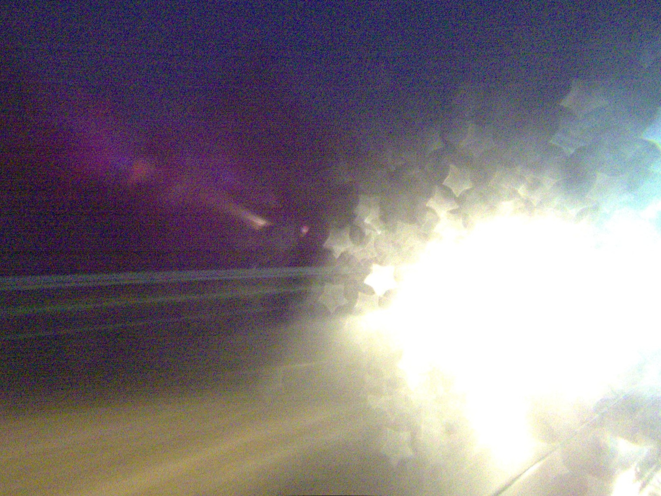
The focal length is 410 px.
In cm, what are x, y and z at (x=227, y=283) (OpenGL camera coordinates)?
(-360, -119, -1444)

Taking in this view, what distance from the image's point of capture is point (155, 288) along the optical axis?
39.8ft

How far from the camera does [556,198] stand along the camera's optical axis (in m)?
47.9

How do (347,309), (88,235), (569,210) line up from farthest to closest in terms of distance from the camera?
(569,210) > (88,235) > (347,309)

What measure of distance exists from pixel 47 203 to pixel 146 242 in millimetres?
3688

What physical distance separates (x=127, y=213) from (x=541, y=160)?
38.5 metres

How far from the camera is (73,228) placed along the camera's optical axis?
14.3m

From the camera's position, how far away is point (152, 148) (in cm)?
1729

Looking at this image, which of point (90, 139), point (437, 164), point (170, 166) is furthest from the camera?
point (437, 164)

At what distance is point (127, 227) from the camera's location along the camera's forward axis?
15.7 meters

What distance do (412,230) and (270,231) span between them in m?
12.6

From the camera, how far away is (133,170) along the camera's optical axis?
56.3ft

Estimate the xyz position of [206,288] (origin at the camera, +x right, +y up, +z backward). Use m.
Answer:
(-3.89, -1.22, -12.91)

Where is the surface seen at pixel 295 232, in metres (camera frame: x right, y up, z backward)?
(-1.98, 0.84, -23.00)

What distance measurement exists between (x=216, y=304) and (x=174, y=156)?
32.4ft

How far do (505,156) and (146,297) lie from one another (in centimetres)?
3580

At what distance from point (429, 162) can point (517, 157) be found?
20.5 metres

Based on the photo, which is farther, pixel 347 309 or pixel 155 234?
pixel 155 234

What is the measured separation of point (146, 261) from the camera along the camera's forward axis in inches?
713

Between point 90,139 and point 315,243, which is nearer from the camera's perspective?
point 90,139

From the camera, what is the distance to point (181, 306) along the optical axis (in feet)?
32.9

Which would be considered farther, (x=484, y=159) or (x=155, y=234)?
(x=484, y=159)

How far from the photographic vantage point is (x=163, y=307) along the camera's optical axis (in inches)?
386
